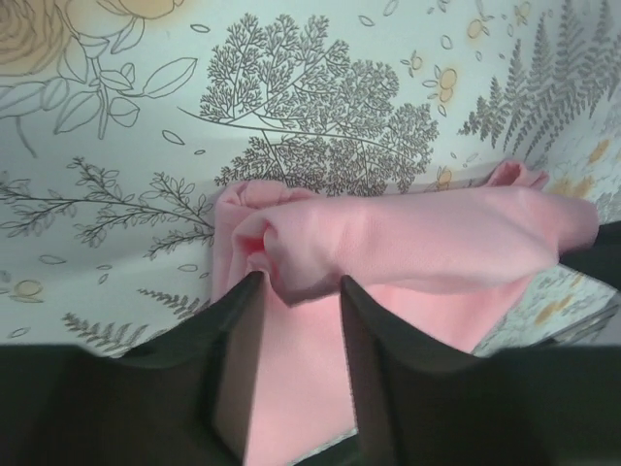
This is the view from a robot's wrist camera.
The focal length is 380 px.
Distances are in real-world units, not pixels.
From point (385, 185) to point (245, 141) it is 8.6 centimetres.
Of point (212, 239) and point (254, 47), the one farther from the camera is point (212, 239).
The distance from the camera to point (245, 141) is 15.0 centimetres.
In this image, the depth of point (291, 312) is roughly 17.8 centimetres.
Point (256, 105) and point (385, 185) differ in depth, and the closer of them is point (256, 105).
Point (432, 325) lies at roughly 25.0 centimetres from the camera.
Going straight from point (256, 105) to point (432, 325) covers 18.3 centimetres.
